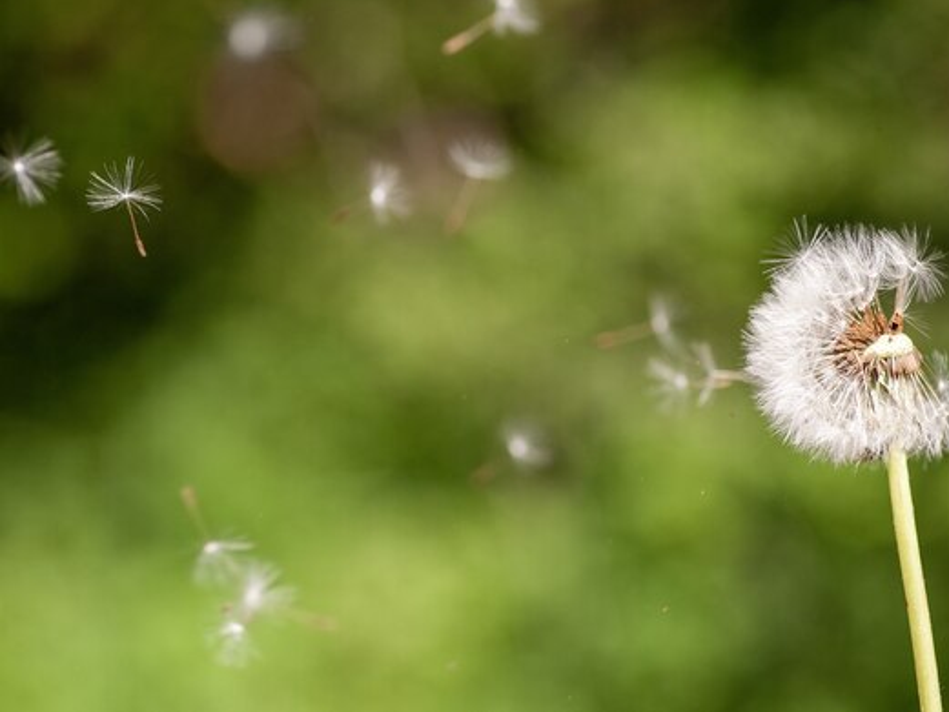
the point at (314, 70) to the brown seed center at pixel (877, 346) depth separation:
104mm.
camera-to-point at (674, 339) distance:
443mm.
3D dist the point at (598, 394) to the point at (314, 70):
99mm.
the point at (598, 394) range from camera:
445mm.
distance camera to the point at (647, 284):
447mm.
